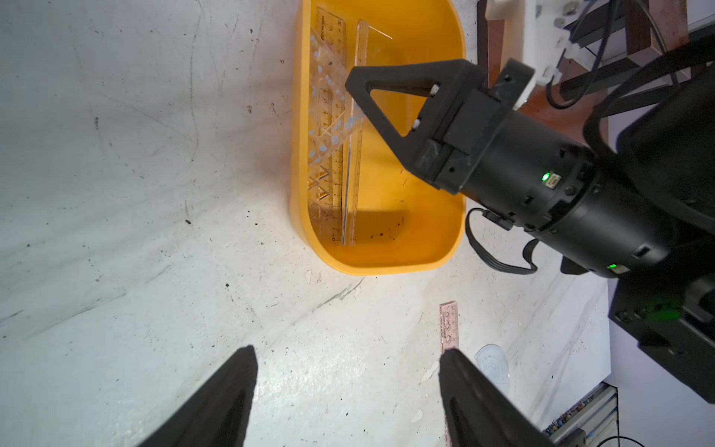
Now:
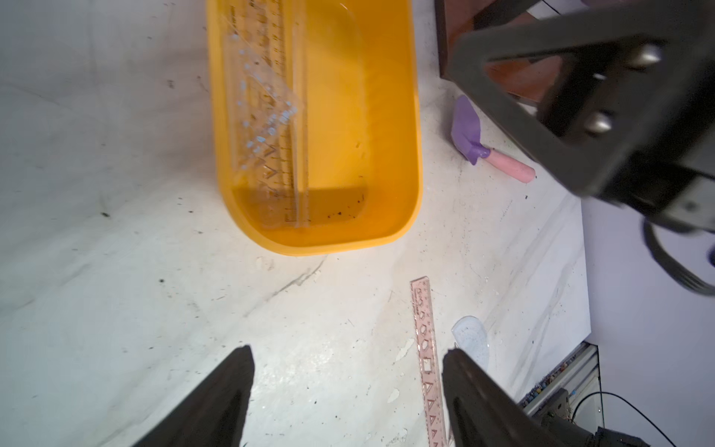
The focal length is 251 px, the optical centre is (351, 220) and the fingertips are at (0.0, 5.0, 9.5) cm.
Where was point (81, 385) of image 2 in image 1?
[155, 374]
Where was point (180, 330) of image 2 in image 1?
[237, 332]
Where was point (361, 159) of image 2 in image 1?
[403, 184]
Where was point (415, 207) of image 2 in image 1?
[456, 237]
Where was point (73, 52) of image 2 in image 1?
[176, 79]
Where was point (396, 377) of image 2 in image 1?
[420, 398]
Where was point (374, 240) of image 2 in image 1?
[412, 266]
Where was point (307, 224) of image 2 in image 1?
[353, 242]
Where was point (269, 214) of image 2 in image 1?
[319, 231]
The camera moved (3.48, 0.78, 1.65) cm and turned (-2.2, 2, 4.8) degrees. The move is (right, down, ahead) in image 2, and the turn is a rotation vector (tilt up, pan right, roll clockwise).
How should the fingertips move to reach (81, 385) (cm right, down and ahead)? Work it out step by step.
Match in image 1: (155, 374)
Lens distortion: small
With the camera's turn undone = (155, 374) rotated by (2.2, -2, -4.8) degrees = (159, 381)
Parallax in x = 159 - 81 = 78 px
Pixels from centre = 159 - 351 = -192 px
Depth = (focal length * move right - pixels from centre * move ahead) / parallax = (251 * 3.48 - (-192) * 1.65) / 78 = (873.48 - (-316.8)) / 78 = 1190.28 / 78 = 15.3 cm
Right of the camera: about -16.5 cm
Down from the camera: about 9.5 cm
From the fingertips = (right, down, depth) - fingertips = (-16.5, 9.5, 15.3) - (0.0, 5.0, 9.5) = (-16.5, 4.5, 5.8) cm
If I closed now, would that point be between the fingertips? no
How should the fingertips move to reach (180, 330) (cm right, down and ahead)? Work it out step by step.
Match in image 1: (237, 332)
Lens distortion: small
With the camera's turn undone = (237, 332) rotated by (2.2, -2, -4.8) degrees = (238, 332)
Parallax in x = 238 - 180 = 58 px
Pixels from centre = 238 - 351 = -113 px
Depth = (focal length * move right - pixels from centre * move ahead) / parallax = (251 * 3.48 - (-113) * 1.65) / 58 = (873.48 - (-186.45)) / 58 = 1059.93 / 58 = 18.3 cm
Right of the camera: about -12.5 cm
Down from the camera: about 7.5 cm
From the fingertips = (right, down, depth) - fingertips = (-12.5, 7.5, 18.3) - (0.0, 5.0, 9.5) = (-12.5, 2.5, 8.8) cm
If I closed now, would that point be between the fingertips? no
